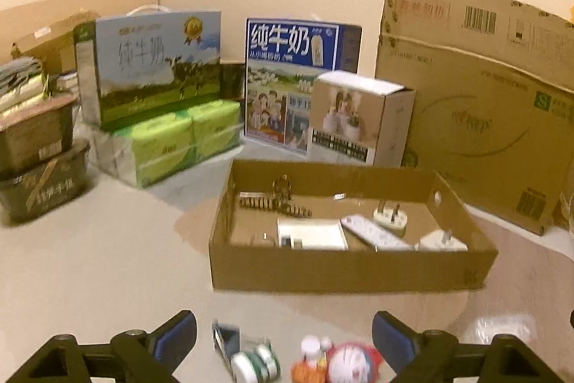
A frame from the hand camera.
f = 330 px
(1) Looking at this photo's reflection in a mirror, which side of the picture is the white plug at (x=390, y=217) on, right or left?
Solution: left
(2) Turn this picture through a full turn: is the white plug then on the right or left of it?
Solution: right
